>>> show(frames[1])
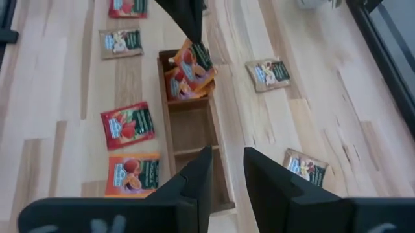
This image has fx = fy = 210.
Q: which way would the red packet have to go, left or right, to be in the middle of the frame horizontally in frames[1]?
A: right
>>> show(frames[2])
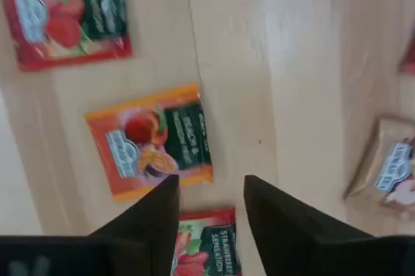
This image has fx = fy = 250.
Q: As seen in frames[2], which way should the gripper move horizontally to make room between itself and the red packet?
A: right
